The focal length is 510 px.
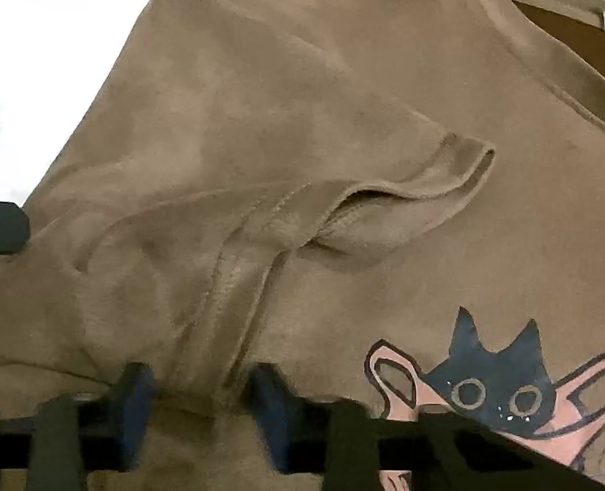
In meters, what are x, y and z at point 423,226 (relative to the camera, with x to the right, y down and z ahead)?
(0.045, -0.007, 0.184)

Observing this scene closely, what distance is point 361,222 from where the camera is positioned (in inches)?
6.91

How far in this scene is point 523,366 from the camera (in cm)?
15.9

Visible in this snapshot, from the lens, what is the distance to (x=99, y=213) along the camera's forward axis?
7.64 inches

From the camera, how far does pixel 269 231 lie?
15.9cm

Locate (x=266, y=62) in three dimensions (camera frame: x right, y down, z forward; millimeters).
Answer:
(-15, -86, 229)

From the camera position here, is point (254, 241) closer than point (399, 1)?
Yes

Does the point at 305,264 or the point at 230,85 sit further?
the point at 230,85

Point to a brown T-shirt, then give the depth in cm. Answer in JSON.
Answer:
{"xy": [348, 149], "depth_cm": 20.5}

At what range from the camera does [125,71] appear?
23.0 cm

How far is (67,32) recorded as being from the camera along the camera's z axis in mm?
247

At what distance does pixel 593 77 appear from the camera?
198 millimetres

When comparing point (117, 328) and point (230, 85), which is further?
point (230, 85)

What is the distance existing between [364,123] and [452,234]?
62mm

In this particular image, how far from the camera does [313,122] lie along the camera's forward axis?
0.21 m

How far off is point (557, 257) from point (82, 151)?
0.676 feet

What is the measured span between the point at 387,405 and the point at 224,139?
126 millimetres

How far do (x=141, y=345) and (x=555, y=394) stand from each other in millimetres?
143
